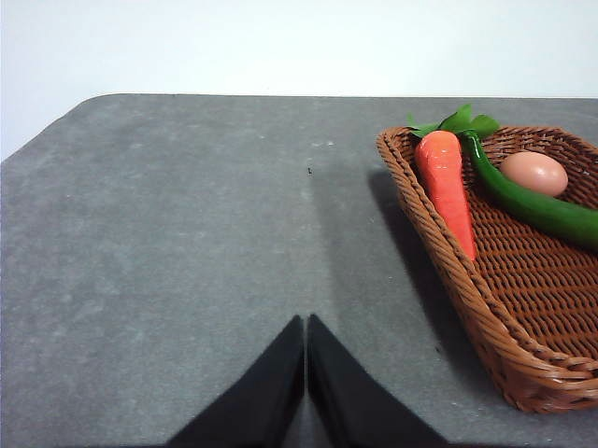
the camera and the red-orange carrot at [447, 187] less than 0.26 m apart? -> no
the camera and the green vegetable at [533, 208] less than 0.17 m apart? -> no
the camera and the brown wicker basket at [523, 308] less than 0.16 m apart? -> no
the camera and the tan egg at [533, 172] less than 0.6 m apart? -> yes
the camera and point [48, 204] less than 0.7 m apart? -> yes
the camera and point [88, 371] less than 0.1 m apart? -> no
